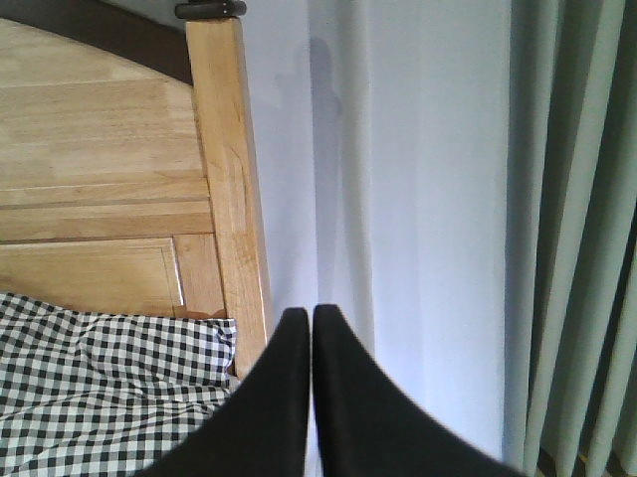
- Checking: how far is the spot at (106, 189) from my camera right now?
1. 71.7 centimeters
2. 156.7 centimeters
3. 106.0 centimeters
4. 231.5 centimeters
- 1.
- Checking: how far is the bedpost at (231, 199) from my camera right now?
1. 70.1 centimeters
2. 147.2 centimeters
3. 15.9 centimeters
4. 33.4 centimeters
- 1.
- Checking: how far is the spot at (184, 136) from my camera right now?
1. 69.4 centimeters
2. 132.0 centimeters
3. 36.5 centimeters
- 1.
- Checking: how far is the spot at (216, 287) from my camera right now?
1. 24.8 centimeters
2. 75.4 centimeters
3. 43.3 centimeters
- 2.
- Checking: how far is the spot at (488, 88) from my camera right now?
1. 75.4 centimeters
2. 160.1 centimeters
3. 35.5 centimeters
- 1.
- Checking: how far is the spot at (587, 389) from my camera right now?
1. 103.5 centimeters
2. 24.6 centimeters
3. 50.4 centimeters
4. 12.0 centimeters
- 1.
